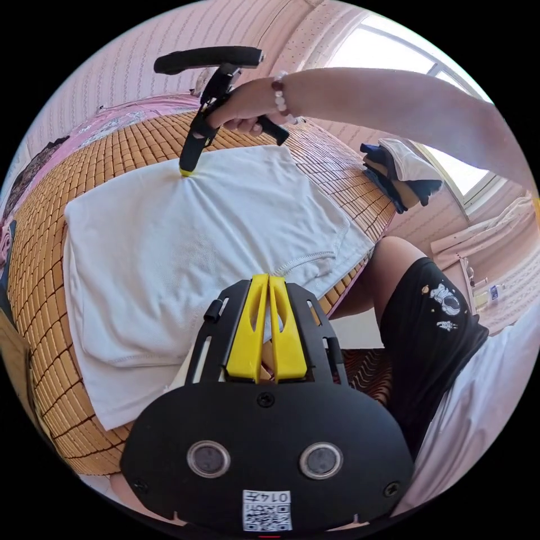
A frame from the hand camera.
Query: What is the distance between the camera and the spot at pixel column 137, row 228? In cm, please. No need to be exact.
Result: Approximately 16 cm.
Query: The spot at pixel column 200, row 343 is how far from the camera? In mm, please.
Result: The spot at pixel column 200, row 343 sits about 69 mm away.
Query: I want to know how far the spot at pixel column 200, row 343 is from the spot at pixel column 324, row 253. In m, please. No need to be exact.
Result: It's about 0.22 m.
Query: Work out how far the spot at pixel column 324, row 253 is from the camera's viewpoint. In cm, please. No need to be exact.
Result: Close to 24 cm.
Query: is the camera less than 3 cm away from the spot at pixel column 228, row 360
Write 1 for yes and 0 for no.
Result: 0
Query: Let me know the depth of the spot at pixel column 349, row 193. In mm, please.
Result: Approximately 394 mm.
